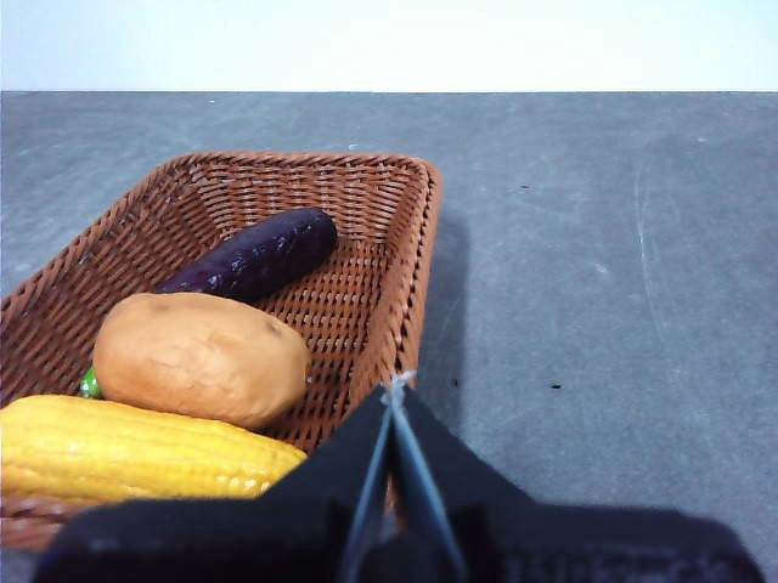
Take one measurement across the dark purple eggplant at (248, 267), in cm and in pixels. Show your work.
Physical size ≈ 3.8 cm
Edge pixels: (233, 237), (263, 295)
Size in pixels = √((263 - 233)² + (295 - 237)²) = 65 px
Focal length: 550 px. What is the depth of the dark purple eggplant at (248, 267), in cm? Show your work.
Distance from the camera = focal length · physical size / size in pixels = 550 · 3.8 / 65 = 32.2 cm
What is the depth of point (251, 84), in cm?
70.7
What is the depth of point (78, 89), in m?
0.727
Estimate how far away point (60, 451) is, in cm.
19.5
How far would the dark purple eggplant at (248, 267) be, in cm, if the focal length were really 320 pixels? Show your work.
Distance from the camera = focal length · physical size / size in pixels = 320 · 3.8 / 65 = 18.7 cm
